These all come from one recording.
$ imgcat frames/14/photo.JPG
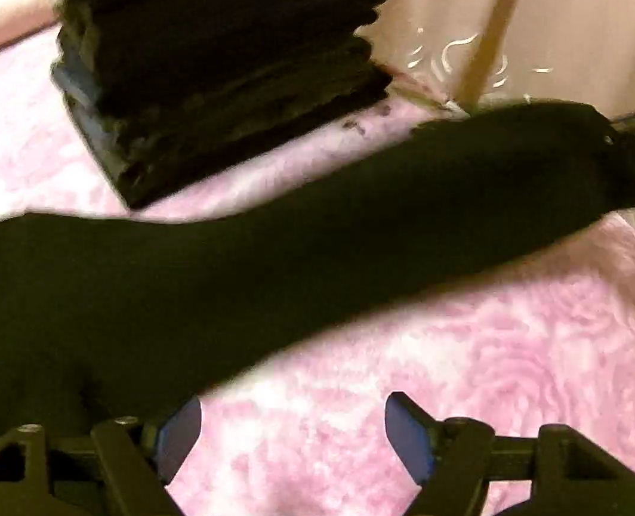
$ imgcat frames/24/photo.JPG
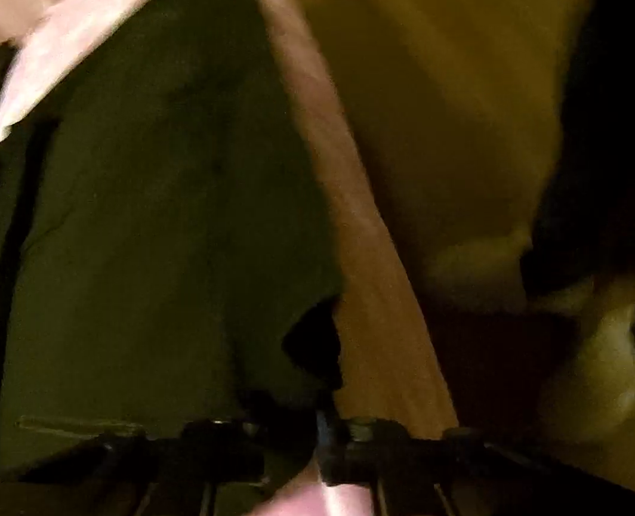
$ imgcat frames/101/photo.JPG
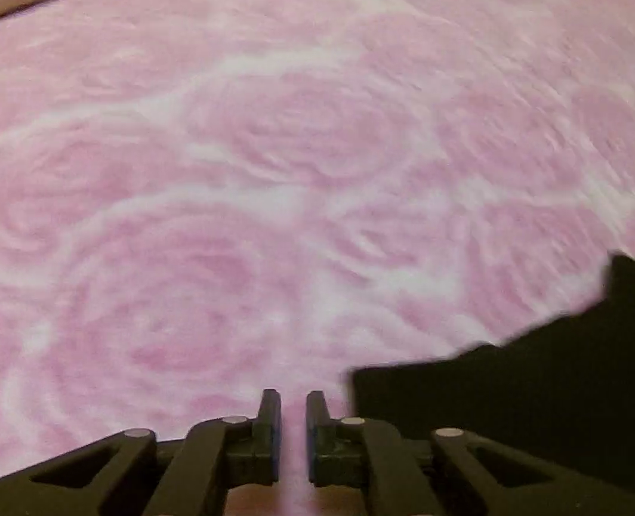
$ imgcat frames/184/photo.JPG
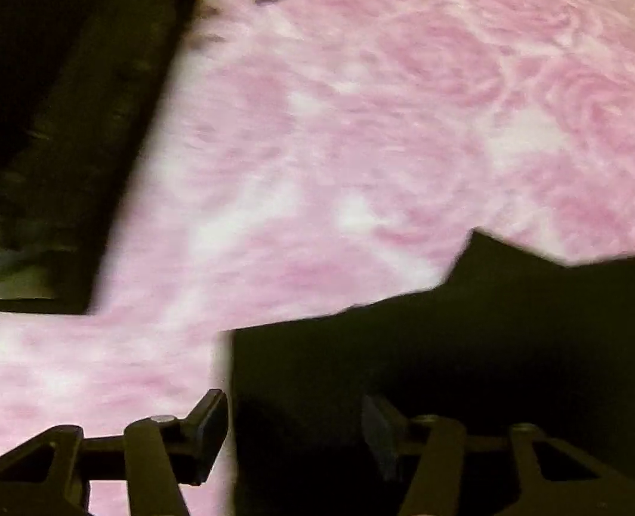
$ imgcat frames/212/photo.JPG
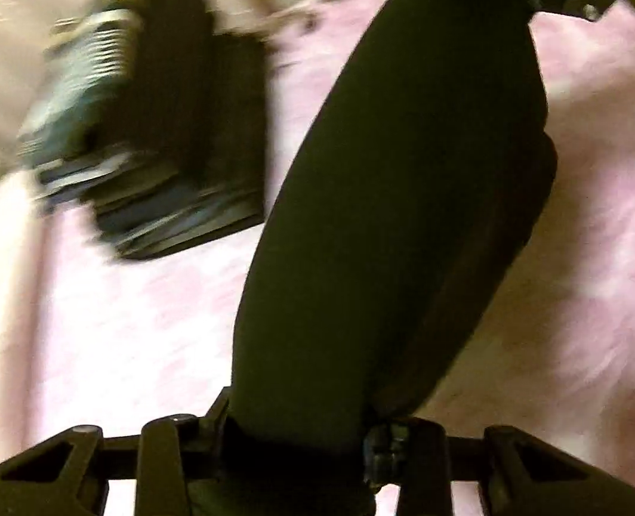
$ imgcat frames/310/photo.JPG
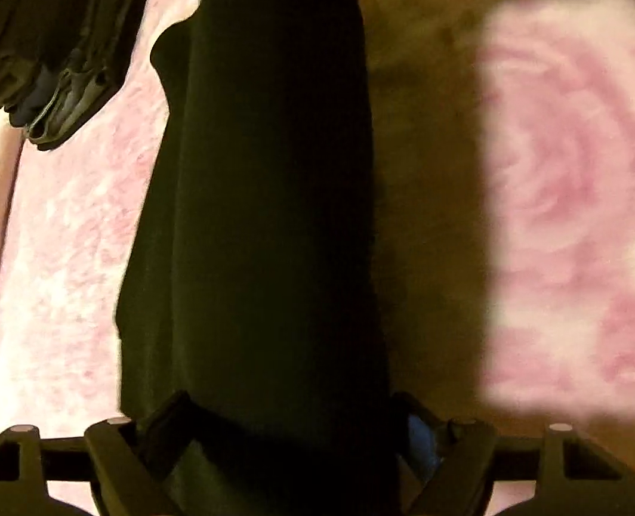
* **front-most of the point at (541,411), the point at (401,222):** the point at (541,411)
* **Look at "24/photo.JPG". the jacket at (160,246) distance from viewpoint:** 0.235 metres
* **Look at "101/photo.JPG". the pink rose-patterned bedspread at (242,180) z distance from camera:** 0.236 metres
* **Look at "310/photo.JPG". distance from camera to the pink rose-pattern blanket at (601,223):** 0.133 metres
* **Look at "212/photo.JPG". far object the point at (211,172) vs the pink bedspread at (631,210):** the point at (211,172)
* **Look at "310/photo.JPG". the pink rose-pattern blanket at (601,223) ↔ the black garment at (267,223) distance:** 0.114 metres
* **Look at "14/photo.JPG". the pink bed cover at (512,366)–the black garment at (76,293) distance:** 0.345 metres
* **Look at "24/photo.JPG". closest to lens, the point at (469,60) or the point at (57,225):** the point at (57,225)
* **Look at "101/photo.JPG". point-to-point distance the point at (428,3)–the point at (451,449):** 0.431 metres
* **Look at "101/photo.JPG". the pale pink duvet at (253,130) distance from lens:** 0.258 metres
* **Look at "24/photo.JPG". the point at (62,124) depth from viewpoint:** 0.393 metres
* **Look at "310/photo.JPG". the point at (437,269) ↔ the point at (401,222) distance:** 0.029 metres
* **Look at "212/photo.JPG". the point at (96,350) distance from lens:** 0.620 metres
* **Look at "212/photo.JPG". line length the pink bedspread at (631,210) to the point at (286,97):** 0.457 metres
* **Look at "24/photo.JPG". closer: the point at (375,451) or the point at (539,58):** the point at (375,451)
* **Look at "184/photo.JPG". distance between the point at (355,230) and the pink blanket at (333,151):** 0.059 metres
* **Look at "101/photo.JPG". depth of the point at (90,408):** 0.163 metres
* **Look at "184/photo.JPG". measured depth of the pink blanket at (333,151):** 0.266 metres
